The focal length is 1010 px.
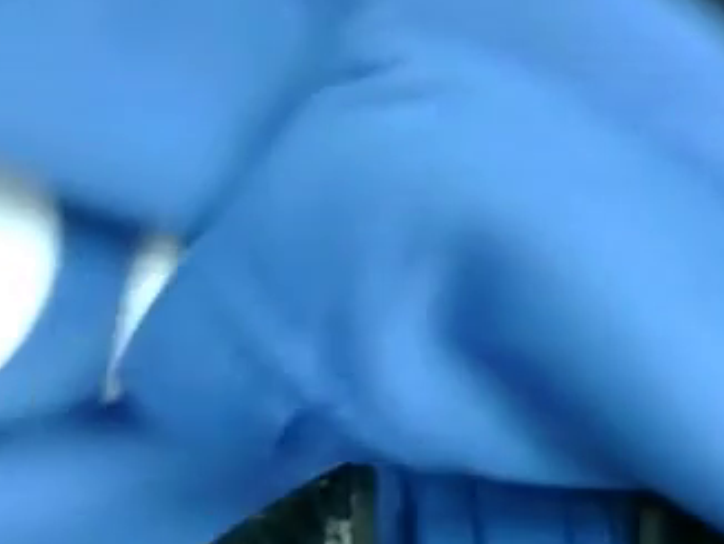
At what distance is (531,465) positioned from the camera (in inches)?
4.66

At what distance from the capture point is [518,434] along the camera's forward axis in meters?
0.12

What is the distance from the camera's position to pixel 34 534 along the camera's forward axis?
0.13 m

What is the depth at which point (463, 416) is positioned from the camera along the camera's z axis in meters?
0.12
